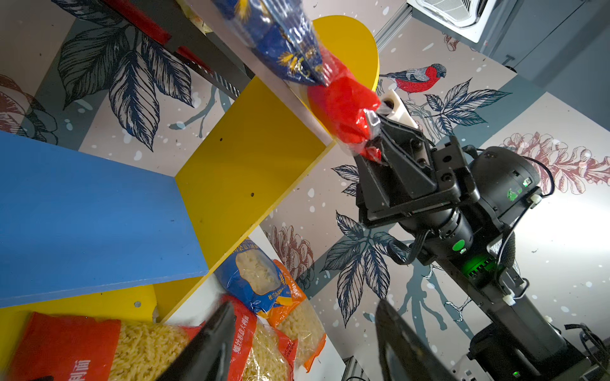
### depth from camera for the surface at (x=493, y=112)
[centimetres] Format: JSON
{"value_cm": 64.4}

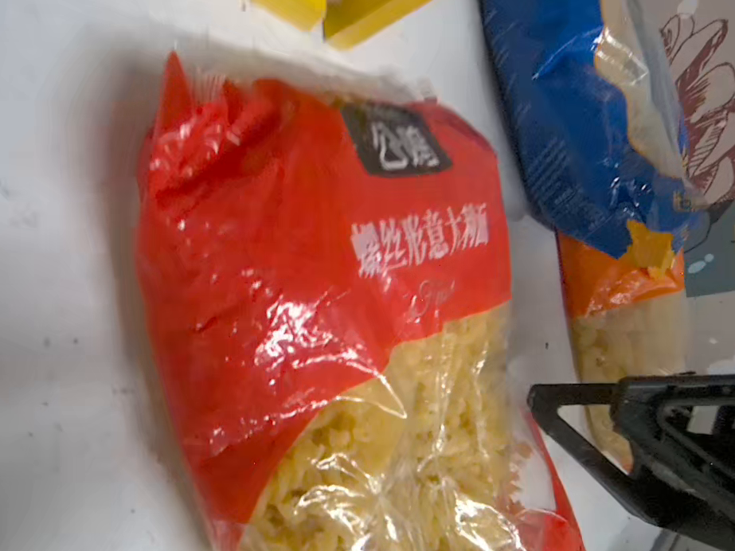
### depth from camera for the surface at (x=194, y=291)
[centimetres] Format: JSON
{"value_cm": 11.5}

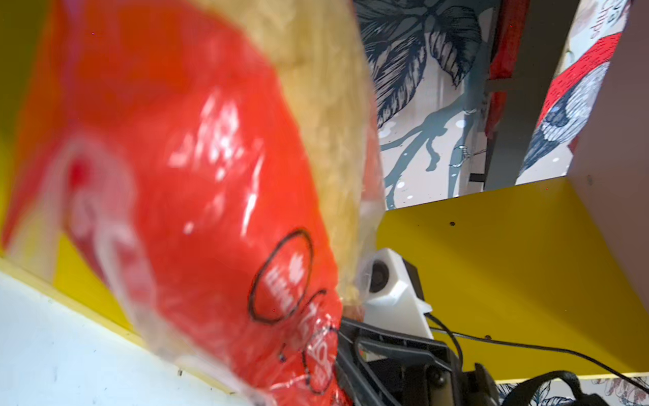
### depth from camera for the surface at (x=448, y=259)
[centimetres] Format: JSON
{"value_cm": 40.2}

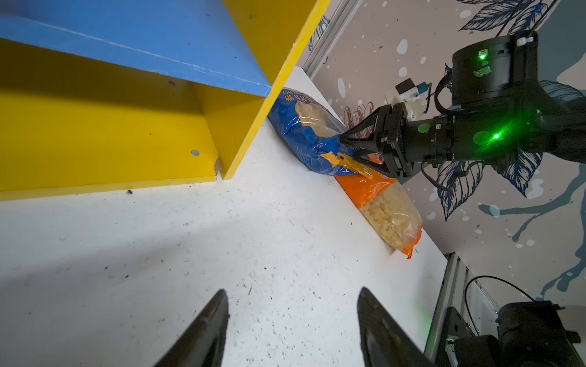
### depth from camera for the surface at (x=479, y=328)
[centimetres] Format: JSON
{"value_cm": 41.9}

